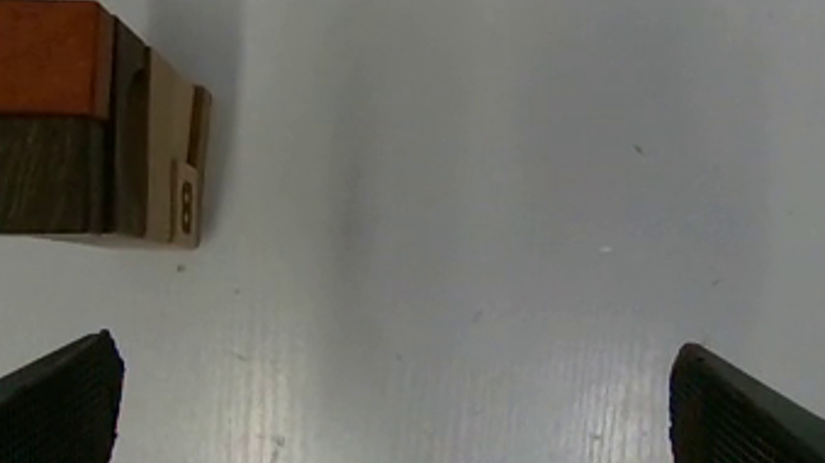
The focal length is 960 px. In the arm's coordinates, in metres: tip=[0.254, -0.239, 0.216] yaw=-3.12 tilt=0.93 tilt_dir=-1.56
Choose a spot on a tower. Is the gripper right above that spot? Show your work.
Tower: at (91, 123)
Going straight down, the gripper lands at: (410, 322)
Offset right in the picture ≈ -0.081 m
Offset up in the picture ≈ 0.054 m
Picture right, in the arm's axes = (cos(yaw), sin(yaw)) = (cos(-3.12), sin(-3.12)) = (-1.000, -0.022)
Picture up, in the arm's axes = (-sin(yaw), cos(yaw)) = (0.022, -1.000)
Move = offset right × picture right + offset up × picture up = -0.081 × (-1.000, -0.022) + 0.054 × (0.022, -1.000) = (0.082, -0.052) m
Goal = tip + move = (0.254, -0.239) + (0.082, -0.052) = (0.336, -0.291) m
Length of the move = √(0.082² + (-0.052)²) = 0.097 m
Lined up (within 0.02 m)? 0.097 ≥ 0.02, so no
